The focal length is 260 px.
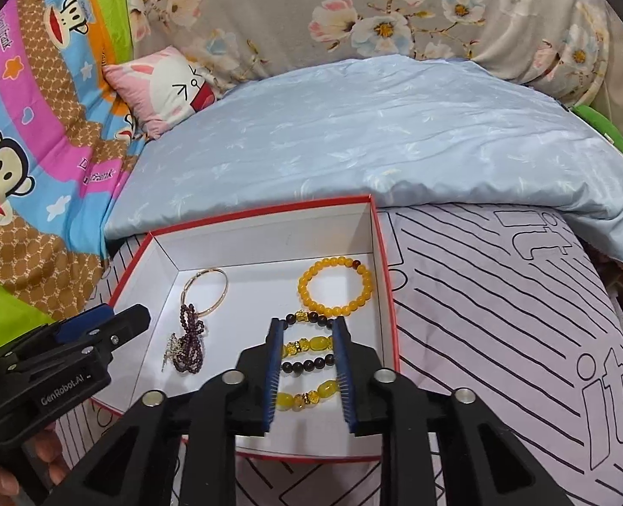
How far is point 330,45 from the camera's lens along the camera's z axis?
0.741 metres

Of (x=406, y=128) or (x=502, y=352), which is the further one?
(x=406, y=128)

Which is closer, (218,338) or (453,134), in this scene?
(218,338)

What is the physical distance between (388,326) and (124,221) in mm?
410

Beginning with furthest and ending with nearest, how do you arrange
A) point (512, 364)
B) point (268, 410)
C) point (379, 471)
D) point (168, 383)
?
1. point (168, 383)
2. point (512, 364)
3. point (379, 471)
4. point (268, 410)

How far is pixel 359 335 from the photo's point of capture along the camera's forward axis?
0.634 feet

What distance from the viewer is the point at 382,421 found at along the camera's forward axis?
0.204 ft

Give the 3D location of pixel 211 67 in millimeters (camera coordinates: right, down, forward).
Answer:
(-388, -737, 811)

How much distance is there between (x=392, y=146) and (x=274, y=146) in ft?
0.585

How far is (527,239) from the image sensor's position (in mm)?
215

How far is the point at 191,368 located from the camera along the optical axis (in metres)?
0.195

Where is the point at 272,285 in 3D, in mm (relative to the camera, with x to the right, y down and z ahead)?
(-37, 30, 246)

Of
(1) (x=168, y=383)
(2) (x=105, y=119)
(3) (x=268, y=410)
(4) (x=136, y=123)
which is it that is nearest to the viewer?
(3) (x=268, y=410)

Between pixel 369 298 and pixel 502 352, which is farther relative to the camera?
pixel 369 298

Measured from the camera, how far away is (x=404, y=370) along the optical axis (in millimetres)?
166

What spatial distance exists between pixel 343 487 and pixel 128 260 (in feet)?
1.281

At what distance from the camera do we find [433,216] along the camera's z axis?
26.3cm

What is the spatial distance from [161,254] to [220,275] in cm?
7.4

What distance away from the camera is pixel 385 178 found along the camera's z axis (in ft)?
0.887

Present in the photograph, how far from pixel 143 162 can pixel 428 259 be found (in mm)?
643

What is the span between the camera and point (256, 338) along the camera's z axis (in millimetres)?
209

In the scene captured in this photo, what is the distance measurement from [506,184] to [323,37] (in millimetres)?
855

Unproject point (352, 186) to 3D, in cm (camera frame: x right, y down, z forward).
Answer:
(4.3, -7.1, 27.4)
